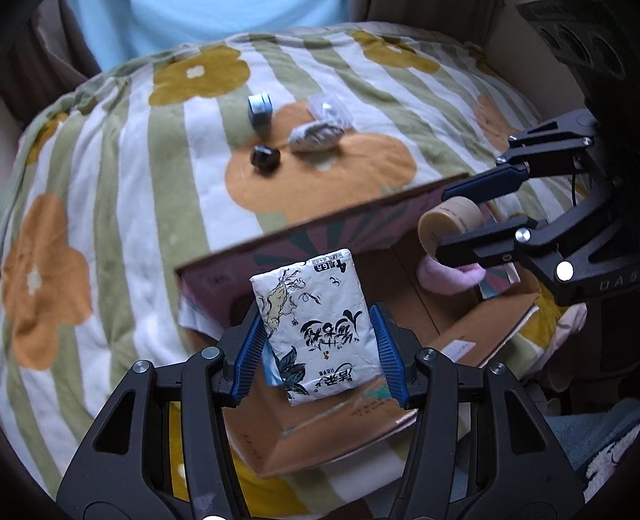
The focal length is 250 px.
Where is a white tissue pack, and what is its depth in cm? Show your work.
Location: (312, 306)
Endpoints: (269, 342), (368, 312)
Apparent size = √((368 - 269)² + (342 - 312)²) = 103 px
Actual size ≈ 4.4 cm
Distance from the camera = focal length · actual size / apparent size = 250 · 4.4 / 103 = 10.7 cm
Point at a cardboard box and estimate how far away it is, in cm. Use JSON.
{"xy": [276, 437], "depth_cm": 17.4}
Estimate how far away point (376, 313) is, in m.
0.104
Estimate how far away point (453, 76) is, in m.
0.510
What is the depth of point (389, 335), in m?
0.090
